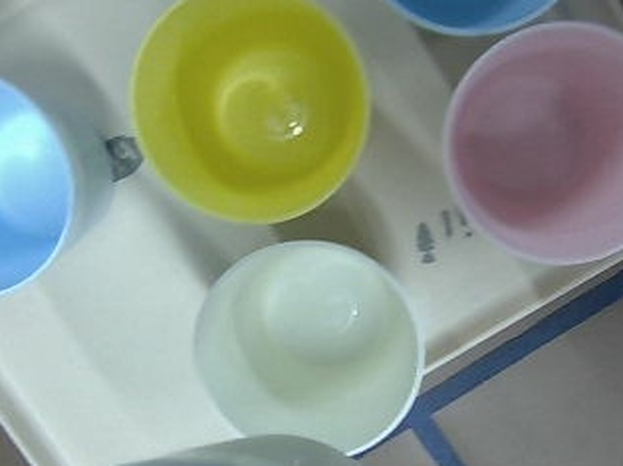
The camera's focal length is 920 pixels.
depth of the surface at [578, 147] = 34.0 cm
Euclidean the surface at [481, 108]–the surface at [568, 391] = 13.0 cm
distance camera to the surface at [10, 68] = 38.0 cm
